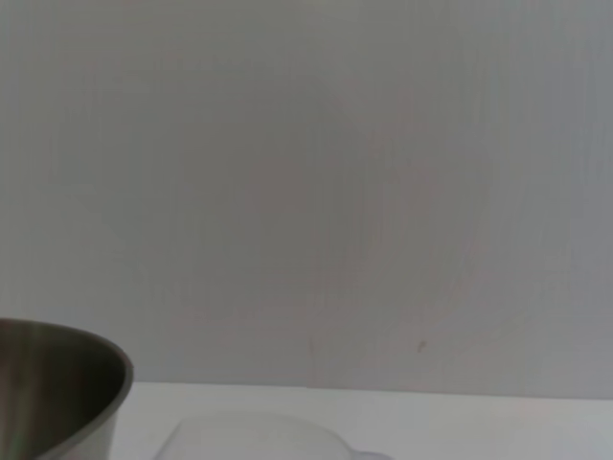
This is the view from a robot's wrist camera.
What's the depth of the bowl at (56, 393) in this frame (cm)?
23.1 cm.
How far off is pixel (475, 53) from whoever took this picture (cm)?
38.1 cm.
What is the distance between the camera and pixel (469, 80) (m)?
0.385 m.
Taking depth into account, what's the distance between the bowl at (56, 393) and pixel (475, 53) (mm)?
313 mm.
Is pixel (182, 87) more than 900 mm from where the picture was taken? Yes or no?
No.
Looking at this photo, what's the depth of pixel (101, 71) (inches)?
15.0 in.
